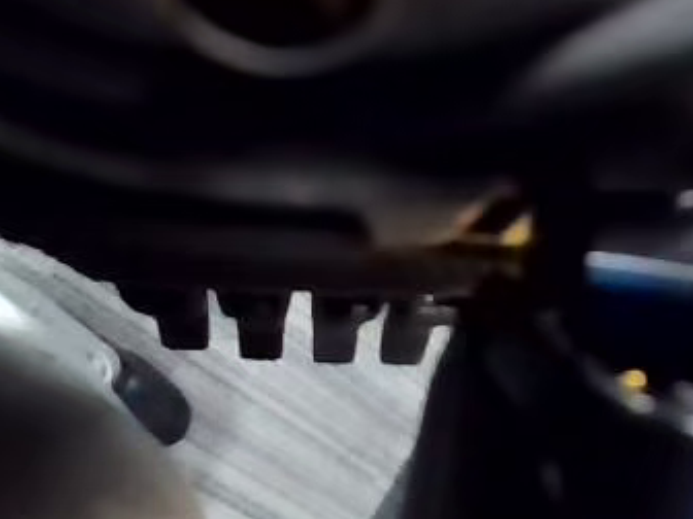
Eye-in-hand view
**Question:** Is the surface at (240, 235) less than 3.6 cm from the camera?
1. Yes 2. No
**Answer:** 2.

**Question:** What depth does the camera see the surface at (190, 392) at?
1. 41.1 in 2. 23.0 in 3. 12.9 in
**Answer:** 2.

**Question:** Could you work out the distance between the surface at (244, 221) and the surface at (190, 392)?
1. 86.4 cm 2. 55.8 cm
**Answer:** 2.

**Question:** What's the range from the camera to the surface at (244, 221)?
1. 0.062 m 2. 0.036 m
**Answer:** 1.

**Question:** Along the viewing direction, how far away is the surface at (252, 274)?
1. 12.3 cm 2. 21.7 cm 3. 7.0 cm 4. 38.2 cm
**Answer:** 3.

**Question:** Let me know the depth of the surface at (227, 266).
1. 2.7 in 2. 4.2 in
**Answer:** 1.

